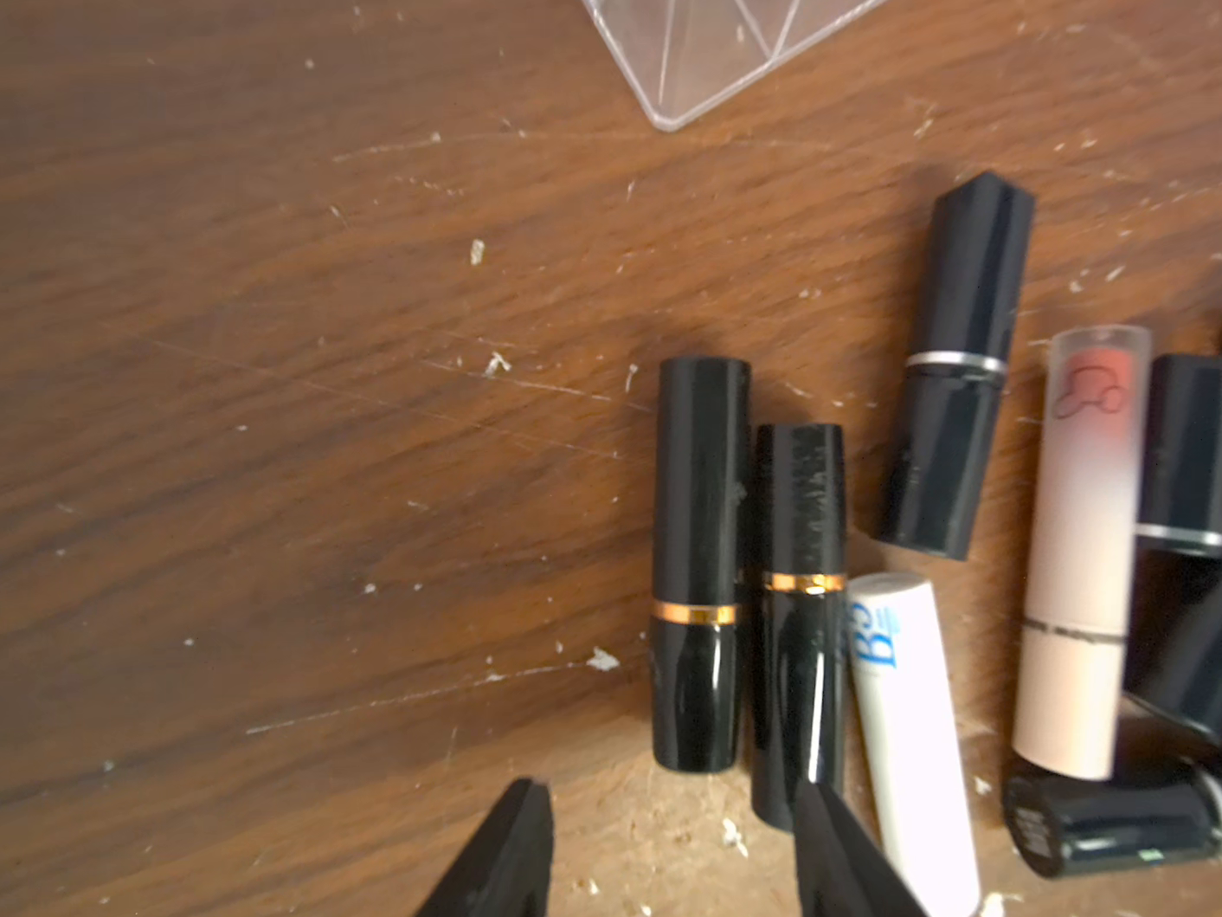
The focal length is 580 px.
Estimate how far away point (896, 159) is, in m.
0.142
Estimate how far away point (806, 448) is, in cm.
12.1
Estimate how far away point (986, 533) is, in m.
0.143
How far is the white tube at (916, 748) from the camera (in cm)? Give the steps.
Real size ≈ 1.9 cm
Edges: (866, 757), (957, 742)
Size in pixels = √((957 − 866)² + (757 − 742)²) = 92 px
Distance = focal length × real size / size in pixels = 580 × 1.9 / 92 = 12.0 cm
